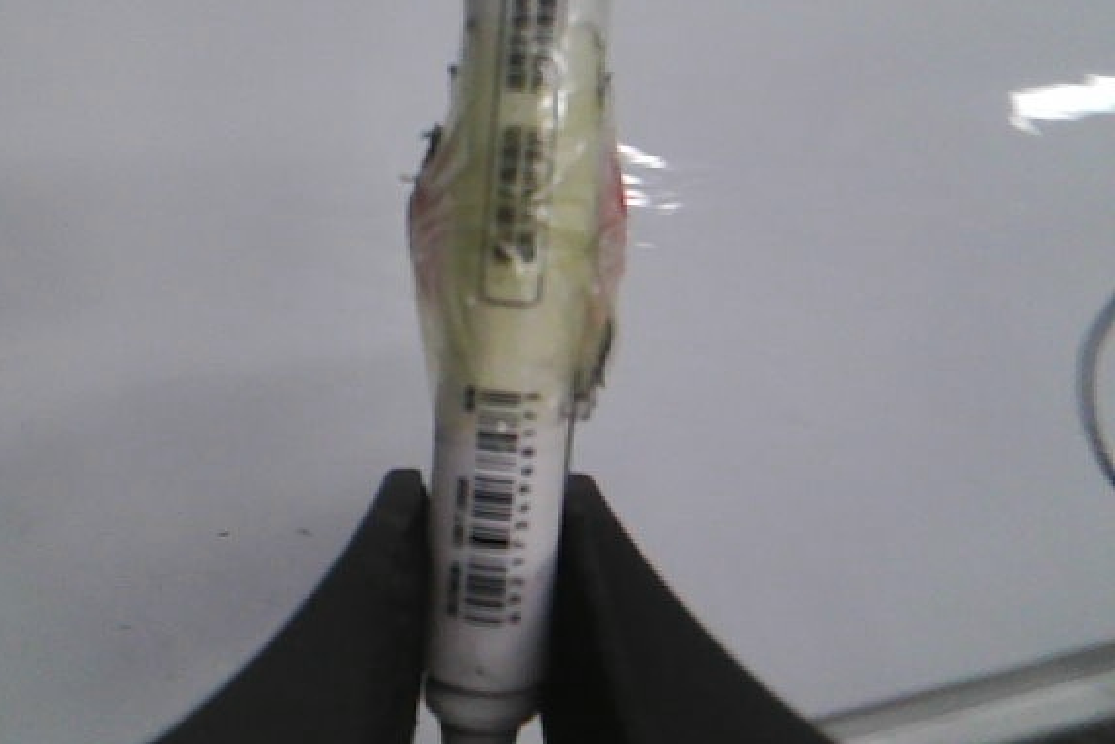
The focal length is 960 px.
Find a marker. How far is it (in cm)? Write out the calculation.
Pixel: (518, 202)
Edge pixels: (420, 308), (612, 308)
Apparent size = 612 - 420 = 192 px
Physical size ~ 1.8 cm
Distance = focal length * physical size / apparent size = 960 * 1.8 / 192 = 9.0 cm
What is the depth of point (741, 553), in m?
0.26
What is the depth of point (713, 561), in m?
0.26
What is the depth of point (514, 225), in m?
0.09
